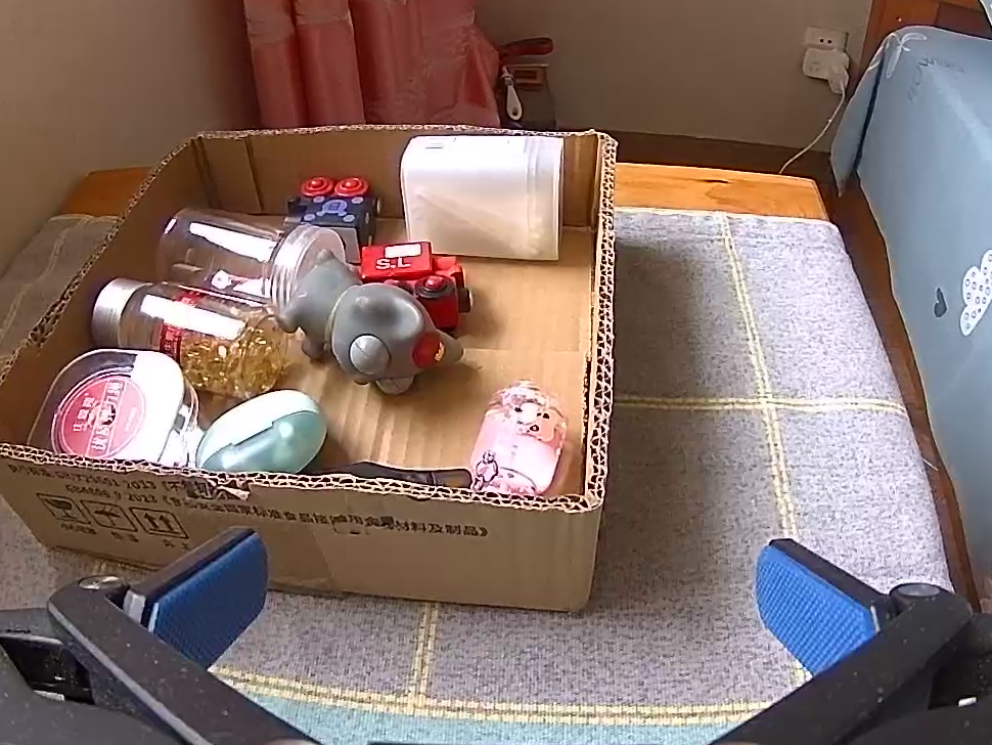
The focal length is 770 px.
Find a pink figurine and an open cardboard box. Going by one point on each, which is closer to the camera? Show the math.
Pink figurine: pixel (519, 439), depth ≈ 29.6 cm
Open cardboard box: pixel (375, 545), depth ≈ 25.7 cm
Comparison: 25.7 < 29.6
Closer to the camera: open cardboard box
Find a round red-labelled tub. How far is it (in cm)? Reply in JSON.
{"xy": [116, 418], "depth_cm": 29.0}
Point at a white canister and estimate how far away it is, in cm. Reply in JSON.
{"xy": [484, 209], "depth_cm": 39.7}
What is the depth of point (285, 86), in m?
0.758
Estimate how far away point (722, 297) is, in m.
0.421
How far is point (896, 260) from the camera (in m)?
1.039
